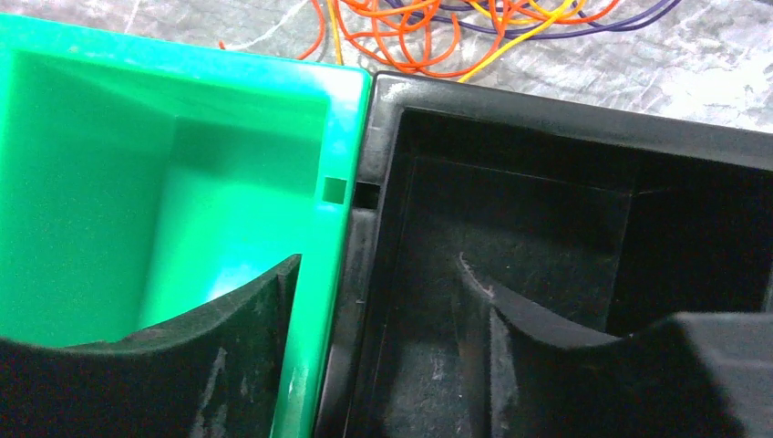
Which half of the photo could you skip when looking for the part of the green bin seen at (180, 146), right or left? right
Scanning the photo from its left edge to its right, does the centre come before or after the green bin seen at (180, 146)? after
